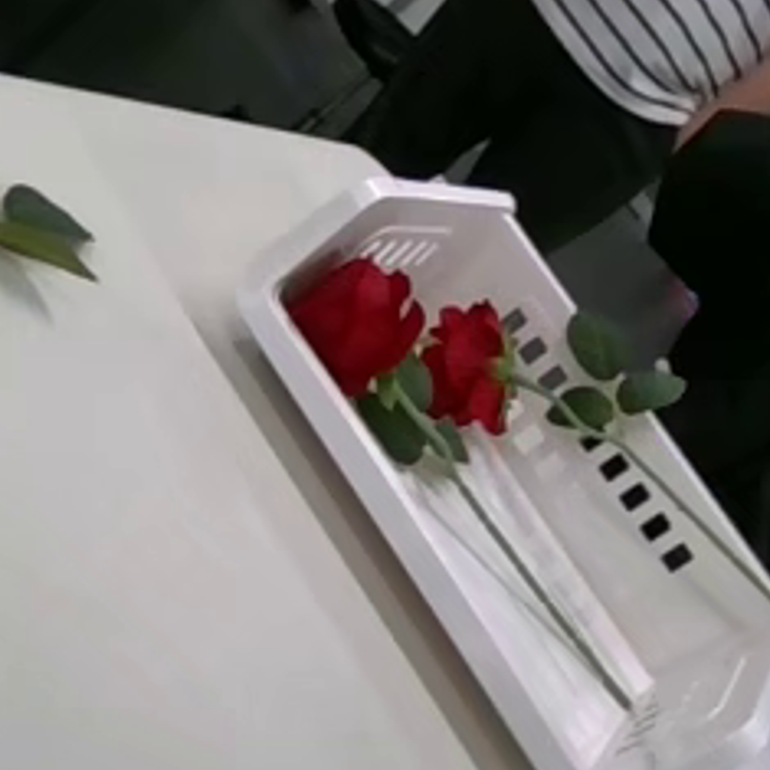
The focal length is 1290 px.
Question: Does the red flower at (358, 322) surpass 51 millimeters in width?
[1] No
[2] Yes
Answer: [2]

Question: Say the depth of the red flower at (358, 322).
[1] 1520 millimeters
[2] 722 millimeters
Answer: [2]

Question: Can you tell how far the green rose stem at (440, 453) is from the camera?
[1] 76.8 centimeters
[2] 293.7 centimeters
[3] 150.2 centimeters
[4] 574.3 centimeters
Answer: [1]

